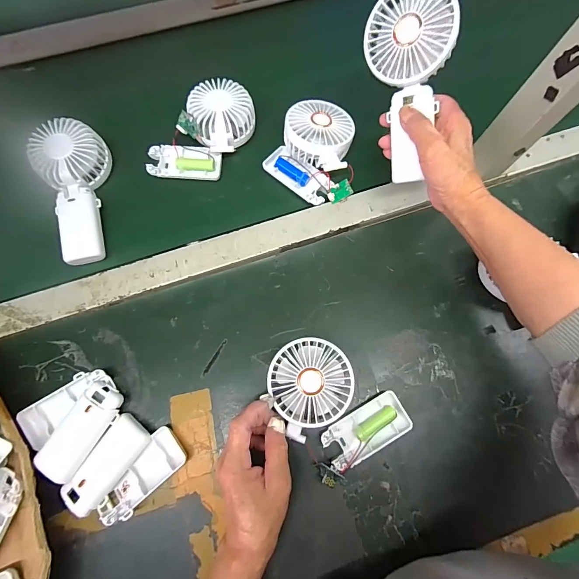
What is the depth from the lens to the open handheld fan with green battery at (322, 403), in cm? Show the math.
Opposite edges: (288, 343), (370, 456)
True span across the line of sight ≈ 14.9 cm
Span in the image = √((370 − 288)² + (456 − 343)²) = 140 px
Focal length ≈ 330 px
Depth = focal length × true span / span in the image = 330 × 14.9 / 140 = 35.1 cm
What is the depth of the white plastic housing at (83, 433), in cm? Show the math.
Opposite edges: (114, 387), (46, 477)
True span across the line of sight ≈ 11.6 cm
Span in the image = √((114 − 46)² + (477 − 387)²) = 113 px
Depth = focal length × true span / span in the image = 330 × 11.6 / 113 = 33.9 cm
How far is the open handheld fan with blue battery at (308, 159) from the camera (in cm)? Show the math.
Opposite edges: (313, 99), (313, 206)
True span across the line of sight ≈ 13.8 cm
Span in the image = 206 − 99 = 107 px
Depth = focal length × true span / span in the image = 330 × 13.8 / 107 = 42.6 cm
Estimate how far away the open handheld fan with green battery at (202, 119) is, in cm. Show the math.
Opposite edges: (235, 81), (166, 178)
True span across the line of sight ≈ 15.9 cm
Span in the image = √((235 − 166)² + (178 − 81)²) = 119 px
Depth = focal length × true span / span in the image = 330 × 15.9 / 119 = 44.1 cm
